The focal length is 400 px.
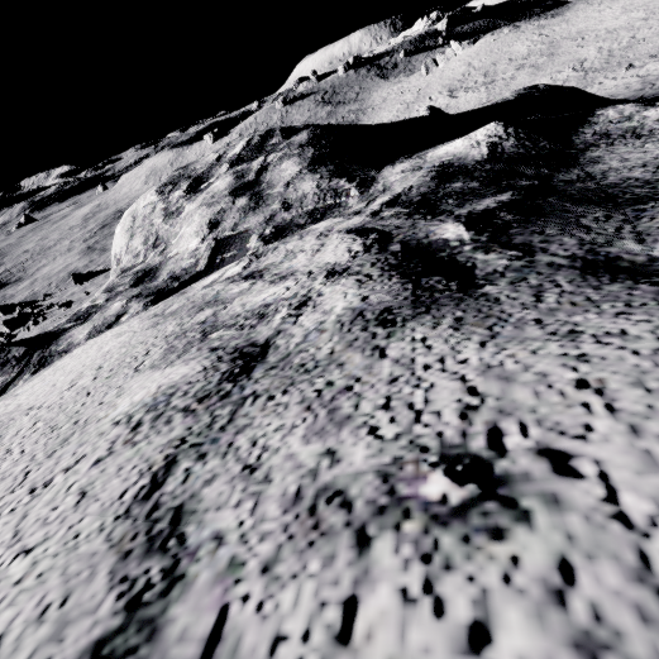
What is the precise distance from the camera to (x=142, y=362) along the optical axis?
1.96 meters

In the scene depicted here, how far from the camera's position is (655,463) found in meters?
0.62

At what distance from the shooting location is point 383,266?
1.84 meters

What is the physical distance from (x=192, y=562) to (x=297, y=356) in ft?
2.45

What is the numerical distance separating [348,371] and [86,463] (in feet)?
2.79

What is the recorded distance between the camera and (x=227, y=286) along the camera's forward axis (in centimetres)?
262

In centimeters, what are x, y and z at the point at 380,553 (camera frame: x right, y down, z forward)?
(8, 37, 65)

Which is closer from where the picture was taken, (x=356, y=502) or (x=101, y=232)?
(x=356, y=502)

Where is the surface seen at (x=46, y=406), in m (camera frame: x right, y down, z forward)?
(-1.32, 0.37, 1.95)

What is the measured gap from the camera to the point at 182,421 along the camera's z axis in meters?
1.28

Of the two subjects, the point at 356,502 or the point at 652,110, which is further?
the point at 652,110

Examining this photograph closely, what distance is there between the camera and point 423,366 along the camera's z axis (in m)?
1.12

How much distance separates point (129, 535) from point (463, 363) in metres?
0.91

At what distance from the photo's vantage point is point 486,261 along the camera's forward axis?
63.2 inches

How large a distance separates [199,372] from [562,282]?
1.33 m

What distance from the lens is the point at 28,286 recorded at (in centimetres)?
6384

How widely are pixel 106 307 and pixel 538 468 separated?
4.45m

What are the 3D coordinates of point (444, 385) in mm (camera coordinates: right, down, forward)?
(292, 142, 1002)

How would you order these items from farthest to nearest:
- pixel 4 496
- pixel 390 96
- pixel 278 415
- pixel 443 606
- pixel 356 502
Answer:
1. pixel 390 96
2. pixel 4 496
3. pixel 278 415
4. pixel 356 502
5. pixel 443 606

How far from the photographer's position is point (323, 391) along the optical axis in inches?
46.2

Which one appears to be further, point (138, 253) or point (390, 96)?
point (390, 96)

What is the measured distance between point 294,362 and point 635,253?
122 centimetres

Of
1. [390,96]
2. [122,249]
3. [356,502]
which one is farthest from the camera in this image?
[390,96]
